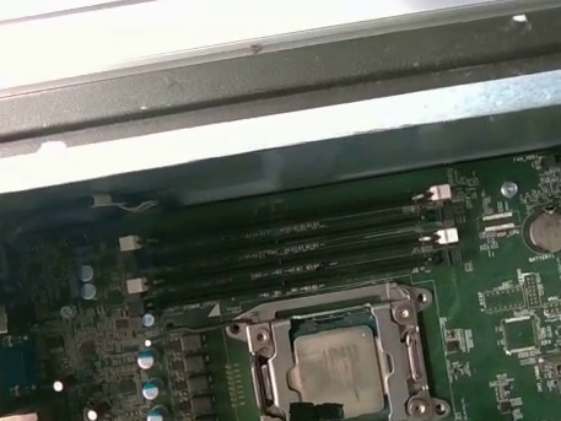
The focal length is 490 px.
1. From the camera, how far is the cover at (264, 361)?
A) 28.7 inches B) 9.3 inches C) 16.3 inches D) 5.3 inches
B
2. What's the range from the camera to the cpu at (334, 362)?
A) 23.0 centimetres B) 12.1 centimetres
A
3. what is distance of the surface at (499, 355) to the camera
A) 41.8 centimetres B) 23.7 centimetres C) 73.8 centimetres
B
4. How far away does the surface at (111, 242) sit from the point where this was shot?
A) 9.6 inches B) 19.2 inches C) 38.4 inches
A
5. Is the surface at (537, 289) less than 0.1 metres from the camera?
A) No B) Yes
A
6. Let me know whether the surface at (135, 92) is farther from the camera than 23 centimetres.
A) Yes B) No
B
